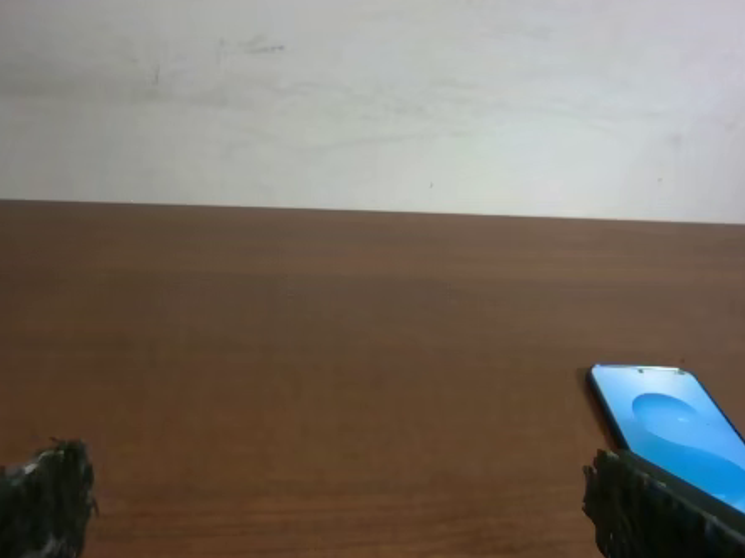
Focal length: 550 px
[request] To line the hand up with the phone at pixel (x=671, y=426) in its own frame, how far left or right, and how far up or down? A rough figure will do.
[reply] 20 centimetres right, 16 centimetres down.
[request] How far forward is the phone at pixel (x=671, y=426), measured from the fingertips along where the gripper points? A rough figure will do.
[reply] 20 centimetres.
